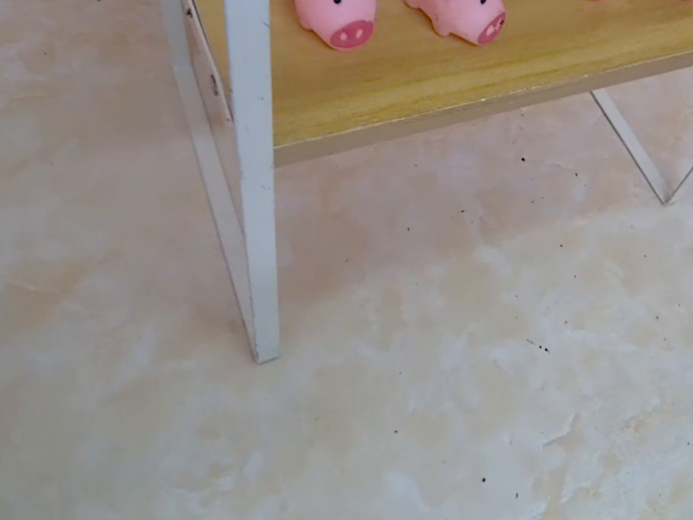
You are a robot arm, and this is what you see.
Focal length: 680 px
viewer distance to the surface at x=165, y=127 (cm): 45
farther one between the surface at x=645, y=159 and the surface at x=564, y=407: surface at x=645, y=159
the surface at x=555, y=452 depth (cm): 36
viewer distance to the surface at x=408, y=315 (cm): 39
